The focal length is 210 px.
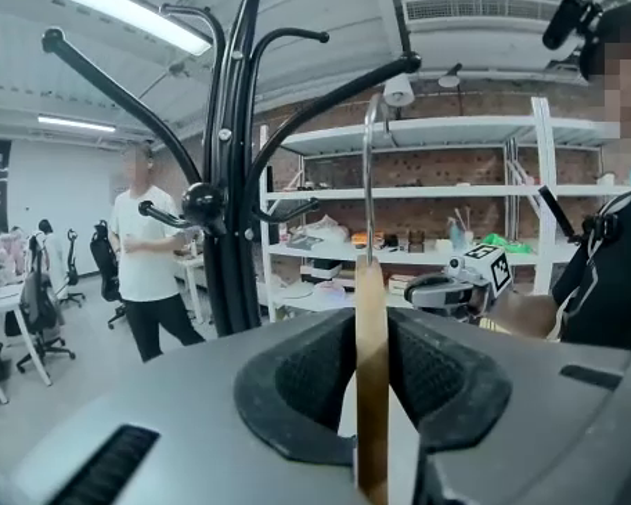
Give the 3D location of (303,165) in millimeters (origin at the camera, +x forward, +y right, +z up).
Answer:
(2052, -144, 890)

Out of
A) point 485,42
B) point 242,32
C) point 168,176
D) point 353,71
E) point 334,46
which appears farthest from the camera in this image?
point 168,176

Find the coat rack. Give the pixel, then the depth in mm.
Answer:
(235, 204), 203 mm

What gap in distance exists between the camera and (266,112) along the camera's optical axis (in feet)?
7.29

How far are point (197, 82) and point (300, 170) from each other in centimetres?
152.3

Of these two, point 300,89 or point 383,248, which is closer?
point 383,248

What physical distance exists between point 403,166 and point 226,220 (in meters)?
1.81

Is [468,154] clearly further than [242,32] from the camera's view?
Yes

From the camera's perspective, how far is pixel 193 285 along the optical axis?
2.40 metres

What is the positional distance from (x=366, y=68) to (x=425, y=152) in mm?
1125

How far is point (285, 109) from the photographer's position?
2081mm

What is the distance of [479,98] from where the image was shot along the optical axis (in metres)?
1.13

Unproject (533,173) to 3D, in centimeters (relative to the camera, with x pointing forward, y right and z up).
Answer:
(108.5, 182.3, 59.2)

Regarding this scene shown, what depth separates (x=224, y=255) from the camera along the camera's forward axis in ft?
0.69

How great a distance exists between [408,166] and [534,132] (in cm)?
105.7

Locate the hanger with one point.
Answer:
[368, 328]

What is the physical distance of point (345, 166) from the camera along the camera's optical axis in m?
1.87

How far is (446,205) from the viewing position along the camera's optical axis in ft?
5.01

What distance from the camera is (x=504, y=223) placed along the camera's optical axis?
131.7 centimetres
